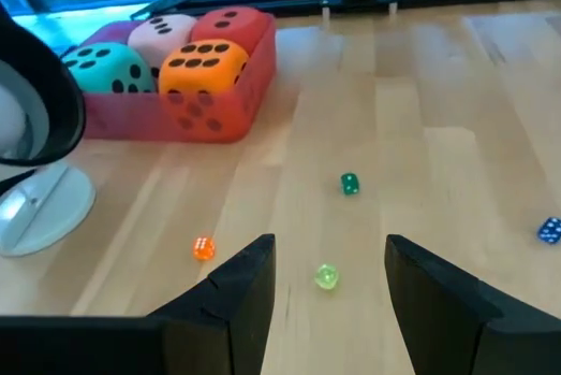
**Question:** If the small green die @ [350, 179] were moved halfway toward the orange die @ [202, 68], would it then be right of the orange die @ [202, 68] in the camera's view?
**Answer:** yes

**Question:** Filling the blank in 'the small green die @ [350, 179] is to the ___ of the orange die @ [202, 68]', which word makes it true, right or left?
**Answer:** right

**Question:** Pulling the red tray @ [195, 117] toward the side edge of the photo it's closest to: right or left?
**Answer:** left

